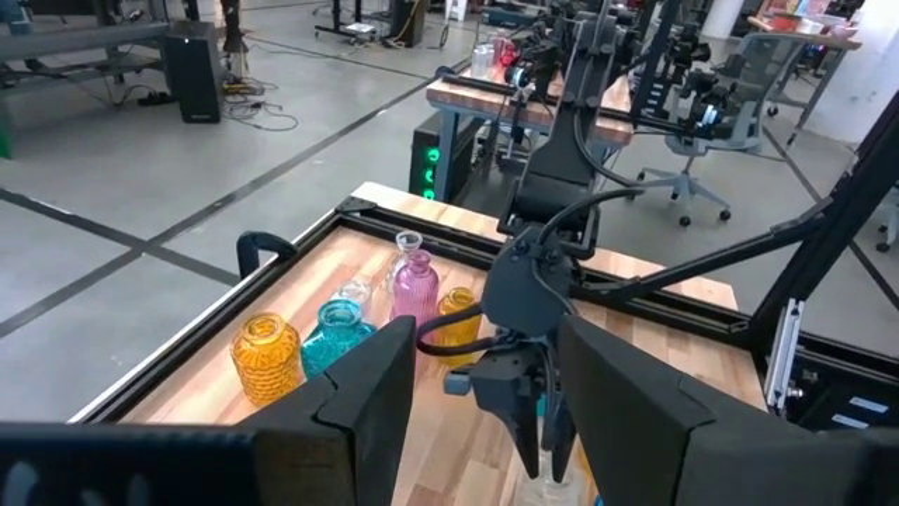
- How far ahead of the fingertips, in the direction they point, is the amber-yellow vase near (267, 342)? No need to be exact.
- 0.33 metres
- For alignment with the amber-yellow vase near (267, 342), would you move the gripper left or right?
- Left
- sideways offset the teal vase near (342, 331) vs gripper
No need to be exact.
- 0.13 metres to the left
- How much more forward travel do the fingers need to be level with the teal vase near (342, 331)? No need to be exact.
- 0.33 metres
